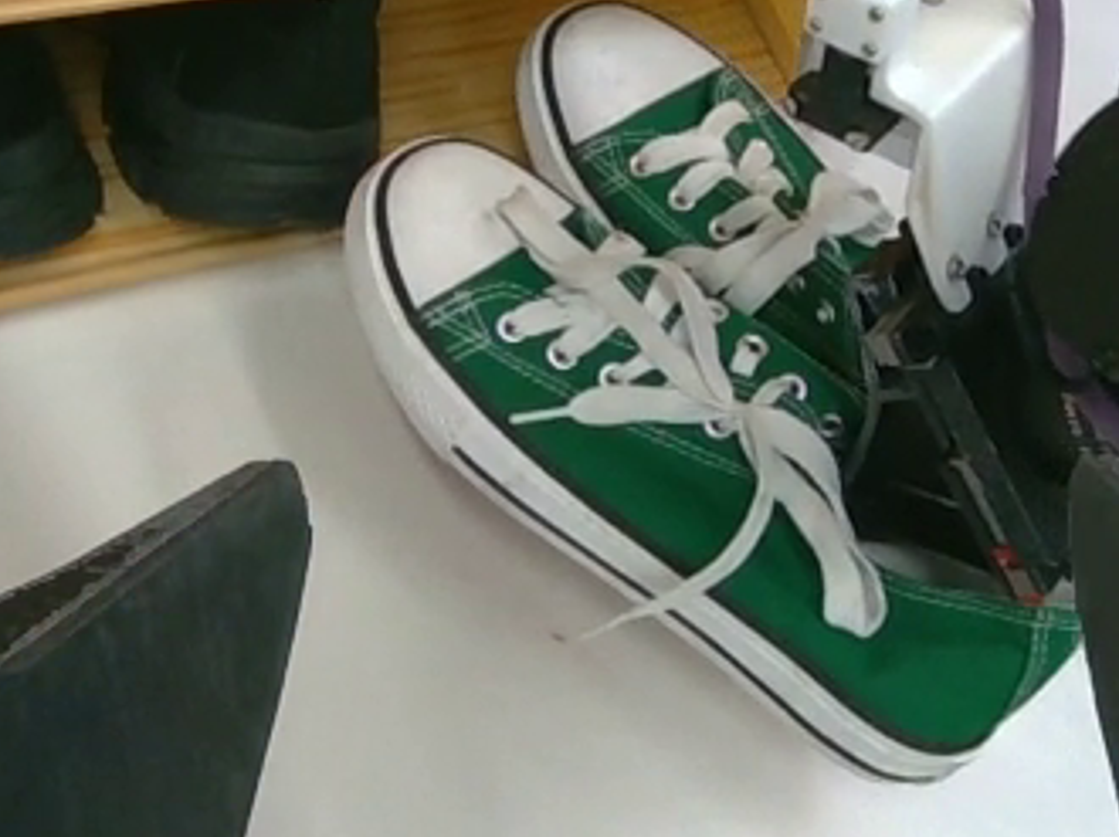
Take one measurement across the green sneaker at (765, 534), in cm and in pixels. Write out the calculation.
Actual size ≈ 24.5 cm
Edge pixels: (380, 164), (981, 742)
Size in pixels = √((981 - 380)² + (742 - 164)²) = 834 px
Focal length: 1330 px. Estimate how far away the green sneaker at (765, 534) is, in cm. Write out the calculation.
Distance from the camera = focal length · actual size / size in pixels = 1330 · 24.5 / 834 = 39.1 cm
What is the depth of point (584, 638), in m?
0.452
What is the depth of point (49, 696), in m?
0.094
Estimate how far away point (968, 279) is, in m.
0.314
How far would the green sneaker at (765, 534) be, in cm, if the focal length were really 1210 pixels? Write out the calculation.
Distance from the camera = focal length · actual size / size in pixels = 1210 · 24.5 / 834 = 35.5 cm
